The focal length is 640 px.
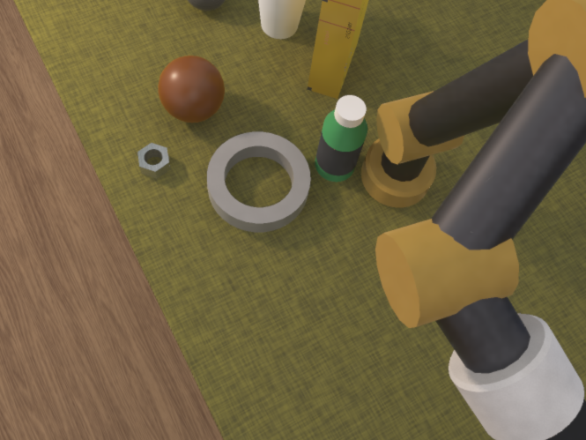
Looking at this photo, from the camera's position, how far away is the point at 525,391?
1.271 feet

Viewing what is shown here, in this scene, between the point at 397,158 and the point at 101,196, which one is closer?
the point at 397,158

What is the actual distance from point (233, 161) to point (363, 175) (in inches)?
5.80

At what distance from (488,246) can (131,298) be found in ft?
3.825

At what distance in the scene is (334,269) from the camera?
2.237 ft

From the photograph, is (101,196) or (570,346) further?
(101,196)

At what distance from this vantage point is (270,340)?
645 mm

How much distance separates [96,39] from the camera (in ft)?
2.557

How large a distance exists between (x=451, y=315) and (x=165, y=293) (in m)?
0.354

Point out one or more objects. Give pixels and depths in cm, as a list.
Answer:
- bottle [342,139]: 64.8 cm
- cup [282,3]: 73.4 cm
- ball [191,89]: 68.1 cm

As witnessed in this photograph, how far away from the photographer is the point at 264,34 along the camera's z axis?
803mm

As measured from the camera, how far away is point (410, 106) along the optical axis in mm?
608

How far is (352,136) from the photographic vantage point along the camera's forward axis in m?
0.646

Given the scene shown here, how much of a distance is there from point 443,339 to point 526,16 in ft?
1.540

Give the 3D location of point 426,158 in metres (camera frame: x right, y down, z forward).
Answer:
(0.137, -0.064, 0.655)

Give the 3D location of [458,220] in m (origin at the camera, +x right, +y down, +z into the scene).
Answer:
(0.098, 0.001, 0.374)

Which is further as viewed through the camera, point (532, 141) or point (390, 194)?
point (390, 194)

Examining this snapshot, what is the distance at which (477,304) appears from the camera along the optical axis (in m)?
0.383
